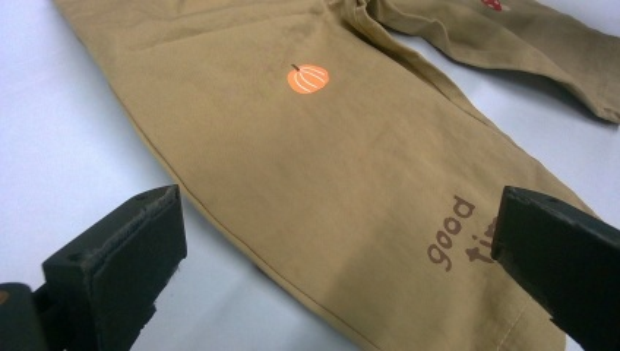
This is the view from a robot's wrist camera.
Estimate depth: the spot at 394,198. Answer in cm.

16.2 cm

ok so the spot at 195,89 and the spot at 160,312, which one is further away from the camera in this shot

the spot at 195,89

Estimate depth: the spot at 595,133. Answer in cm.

21.2 cm

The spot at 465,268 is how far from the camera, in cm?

14.6 cm

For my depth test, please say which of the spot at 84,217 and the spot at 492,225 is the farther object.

the spot at 492,225

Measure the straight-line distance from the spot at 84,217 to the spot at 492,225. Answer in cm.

18.8 cm

